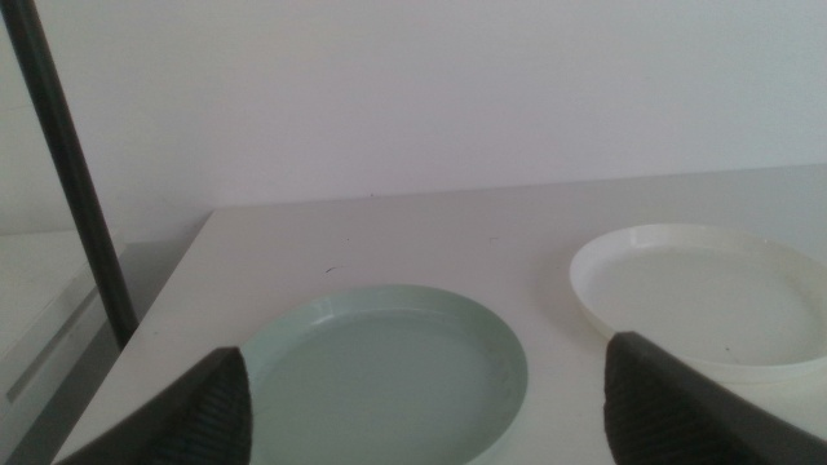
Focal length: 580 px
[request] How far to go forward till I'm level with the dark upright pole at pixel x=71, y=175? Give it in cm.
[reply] 28.3 centimeters
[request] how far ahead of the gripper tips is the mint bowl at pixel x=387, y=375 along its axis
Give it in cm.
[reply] 22.0 centimeters
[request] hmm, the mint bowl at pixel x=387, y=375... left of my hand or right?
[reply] left
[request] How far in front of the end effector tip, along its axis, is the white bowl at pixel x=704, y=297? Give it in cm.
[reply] 28.8 centimeters
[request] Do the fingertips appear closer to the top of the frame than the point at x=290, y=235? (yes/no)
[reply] no
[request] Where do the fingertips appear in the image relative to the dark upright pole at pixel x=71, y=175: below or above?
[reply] below
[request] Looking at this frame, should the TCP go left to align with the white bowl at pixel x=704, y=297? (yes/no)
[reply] no
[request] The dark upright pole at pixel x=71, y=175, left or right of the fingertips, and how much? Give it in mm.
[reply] left 232 millimeters
